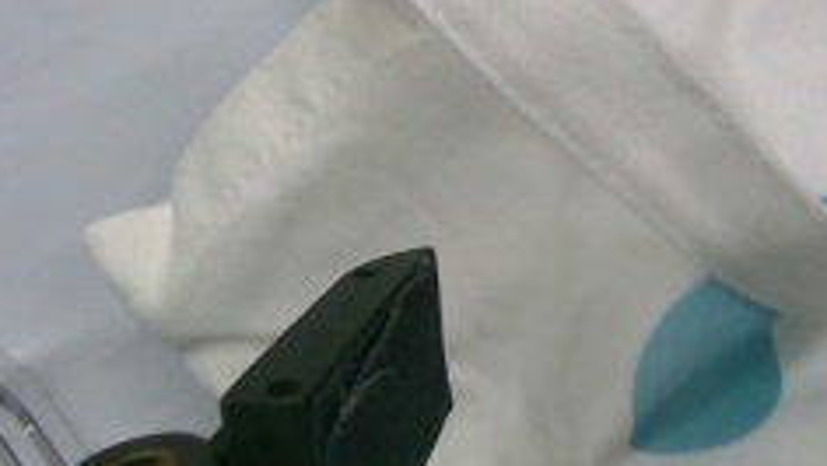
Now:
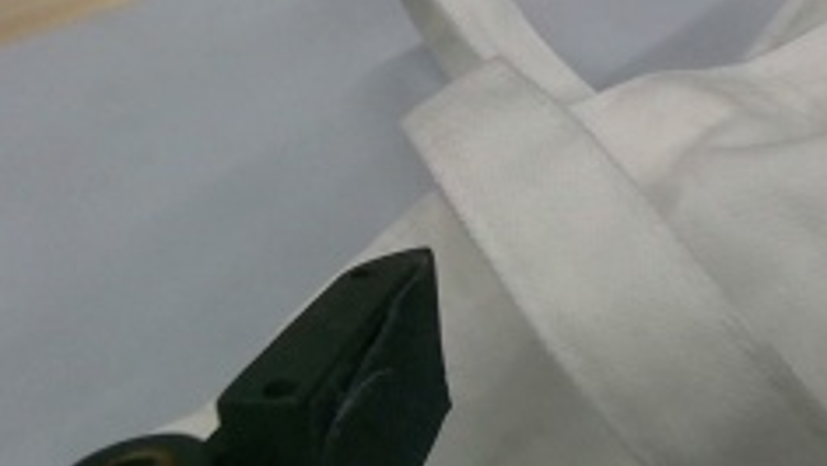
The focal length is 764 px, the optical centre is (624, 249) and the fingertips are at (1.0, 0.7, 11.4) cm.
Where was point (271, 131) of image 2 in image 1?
[200, 18]
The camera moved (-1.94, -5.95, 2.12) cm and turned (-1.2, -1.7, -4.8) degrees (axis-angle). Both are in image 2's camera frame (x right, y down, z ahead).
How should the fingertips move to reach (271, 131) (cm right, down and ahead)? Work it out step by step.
Same point in image 1: (200, 18)
Lens distortion: small
With the camera's turn undone = (200, 18) rotated by (1.2, 1.7, 4.8) degrees = (247, -29)
Parallax in y = -29 - 131 = -160 px
Pixels from centre = -29 - 249 = -278 px
Depth = (focal length · move down - pixels from centre · move ahead) / parallax = (764 · (-5.95) - (-278) · 2.12) / (-160) = (-4545.8 - (-589.36)) / (-160) = -3956.44 / (-160) = 24.7 cm
Right of the camera = (x - centre x) · depth / focal length = (271 - 624) · 24.7 / 764 = -11.4 cm
Down from the camera = (y - centre y) · depth / focal length = (131 - 249) · 24.7 / 764 = -3.8 cm
From the fingertips = (right, down, depth) - fingertips = (-11.4, -3.8, 24.7) - (1.0, 0.7, 11.4) = (-12.4, -4.5, 13.3) cm
Would closing now pinch that exact spot? no
